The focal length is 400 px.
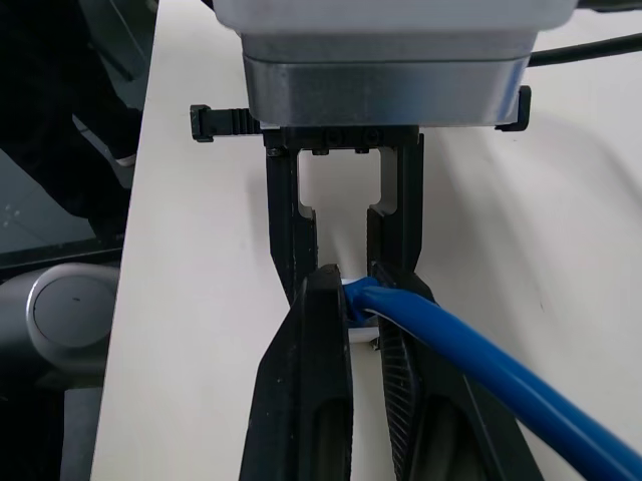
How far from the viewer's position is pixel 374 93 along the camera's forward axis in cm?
7.8

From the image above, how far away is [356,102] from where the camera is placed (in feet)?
0.26

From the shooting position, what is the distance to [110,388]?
151 millimetres

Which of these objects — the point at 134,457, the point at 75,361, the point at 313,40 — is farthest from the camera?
the point at 75,361

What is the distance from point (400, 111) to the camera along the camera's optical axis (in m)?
0.08

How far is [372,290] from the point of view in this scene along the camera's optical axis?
0.262ft

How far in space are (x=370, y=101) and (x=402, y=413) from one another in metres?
0.06

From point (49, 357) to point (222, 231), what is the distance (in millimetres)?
204

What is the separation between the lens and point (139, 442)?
5.54 inches

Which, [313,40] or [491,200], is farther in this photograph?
[491,200]

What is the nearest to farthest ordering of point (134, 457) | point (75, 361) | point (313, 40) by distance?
point (313, 40)
point (134, 457)
point (75, 361)

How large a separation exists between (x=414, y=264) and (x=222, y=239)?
0.08m

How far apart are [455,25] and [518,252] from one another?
117 mm

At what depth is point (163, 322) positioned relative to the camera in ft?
0.52

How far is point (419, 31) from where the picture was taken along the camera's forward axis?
6.7 cm

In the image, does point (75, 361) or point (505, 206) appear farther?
point (75, 361)

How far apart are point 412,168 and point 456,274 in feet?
0.18

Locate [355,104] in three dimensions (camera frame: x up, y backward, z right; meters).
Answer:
(0.028, -0.080, 0.008)

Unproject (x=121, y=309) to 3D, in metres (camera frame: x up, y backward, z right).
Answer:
(-0.027, -0.164, -0.081)

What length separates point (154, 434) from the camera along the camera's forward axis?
0.463ft

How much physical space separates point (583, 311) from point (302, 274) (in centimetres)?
10.6

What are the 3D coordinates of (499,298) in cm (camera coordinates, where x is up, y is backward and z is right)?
(-2.1, -15.2, 7.0)

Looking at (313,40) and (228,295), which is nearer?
(313,40)
